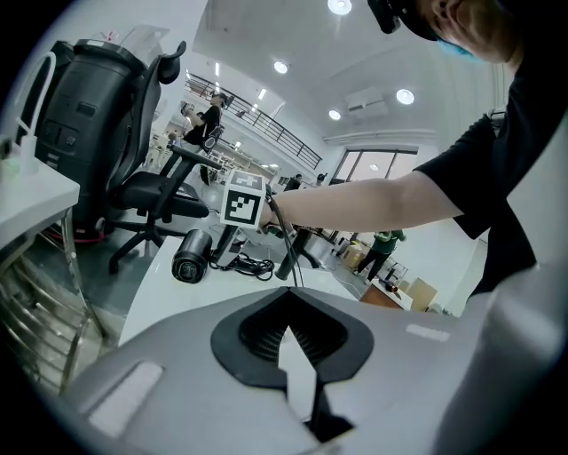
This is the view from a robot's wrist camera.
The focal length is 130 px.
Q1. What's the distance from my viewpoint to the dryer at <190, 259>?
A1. 0.21 m

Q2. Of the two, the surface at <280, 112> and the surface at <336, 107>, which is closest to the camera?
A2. the surface at <336, 107>

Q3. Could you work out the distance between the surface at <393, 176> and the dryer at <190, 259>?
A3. 5.50 m

